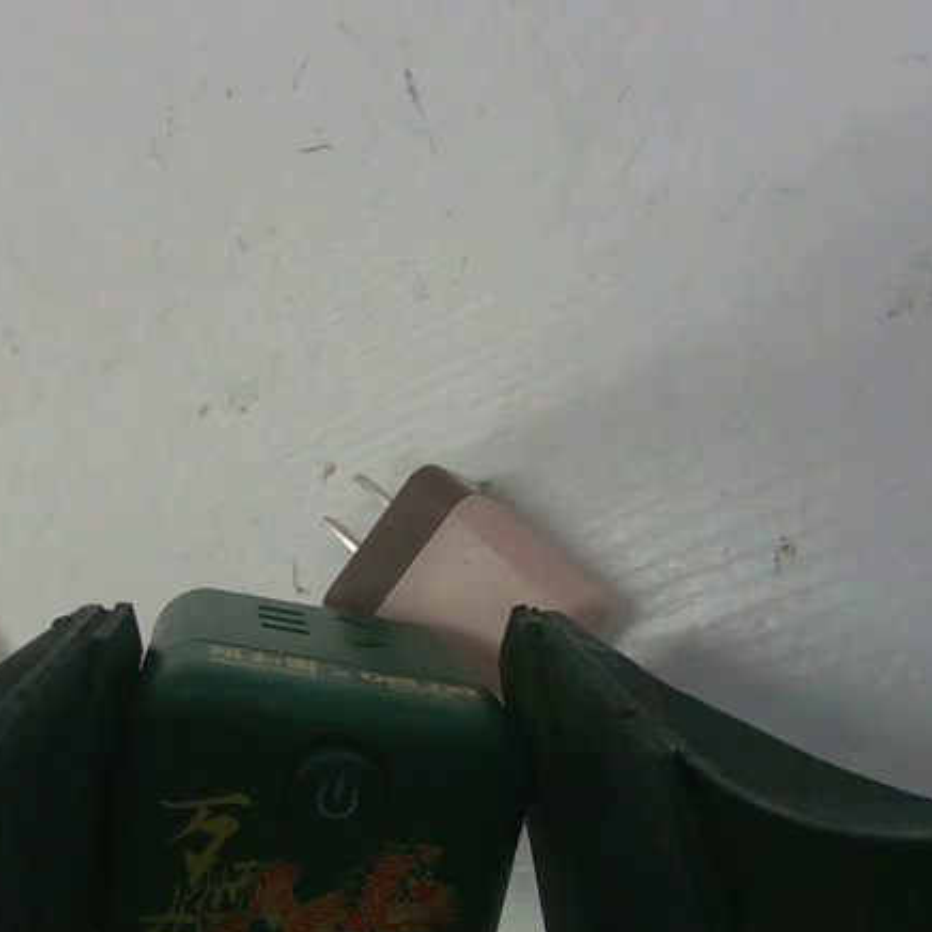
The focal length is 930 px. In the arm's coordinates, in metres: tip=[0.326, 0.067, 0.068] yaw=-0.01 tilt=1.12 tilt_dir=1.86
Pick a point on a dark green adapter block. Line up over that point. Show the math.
Dark green adapter block: pixel (315, 858)
Spot straight below the gripper: (318, 625)
Gap right in the picture ≈ 0.013 m
Gap up in the picture ≈ -0.031 m
Picture right, in the arm's axes = (cos(yaw), sin(yaw)) = (cos(-0.01), sin(-0.01)) = (1.000, -0.010)
Picture up, in the arm's axes = (-sin(yaw), cos(yaw)) = (0.010, 1.000)
Move = gap right × picture right + gap up × picture up = 0.013 × (1.000, -0.010) + (-0.031) × (0.010, 1.000) = (0.013, -0.031) m
Goal = tip + move = (0.326, 0.067) + (0.013, -0.031) = (0.339, 0.036) m
Length of the move = √(0.013² + (-0.031)²) = 0.034 m
Lined up before moving (within 0.02 m)? 0.034 ≥ 0.02, so no
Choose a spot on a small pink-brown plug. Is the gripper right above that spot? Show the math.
Small pink-brown plug: pixel (477, 567)
Spot straight below the gripper: (318, 625)
Gap right in the picture ≈ 0.011 m
Gap up in the picture ≈ 0.013 m
Picture right, in the arm's axes = (cos(yaw), sin(yaw)) = (cos(-0.01), sin(-0.01)) = (1.000, -0.010)
Picture up, in the arm's axes = (-sin(yaw), cos(yaw)) = (0.010, 1.000)
Move = gap right × picture right + gap up × picture up = 0.011 × (1.000, -0.010) + 0.013 × (0.010, 1.000) = (0.011, 0.013) m
Goal = tip + move = (0.326, 0.067) + (0.011, 0.013) = (0.337, 0.080) m
Length of the move = √(0.011² + 0.013²) = 0.017 m
Lined up (within 0.02 m)? 0.017 < 0.02, so yes
